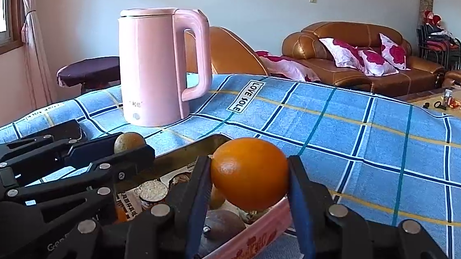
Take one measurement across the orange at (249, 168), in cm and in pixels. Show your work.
True span ≈ 3.5 cm
Edges: (249, 213), (250, 137)
Apparent span = √((250 − 249)² + (213 − 137)²) = 76 px
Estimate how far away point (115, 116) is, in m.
0.467
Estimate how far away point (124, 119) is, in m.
0.463
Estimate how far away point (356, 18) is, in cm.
296.3
